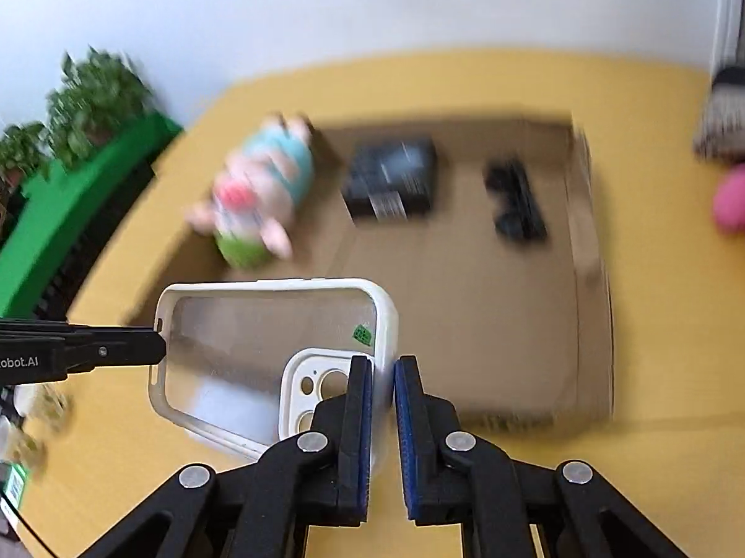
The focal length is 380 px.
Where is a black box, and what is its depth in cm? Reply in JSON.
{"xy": [390, 176], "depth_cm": 43.1}
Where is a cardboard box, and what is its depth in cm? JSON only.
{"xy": [507, 327], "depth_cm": 33.3}
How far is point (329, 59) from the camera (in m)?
0.858
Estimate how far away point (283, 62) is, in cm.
88.6
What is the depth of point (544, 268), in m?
0.360
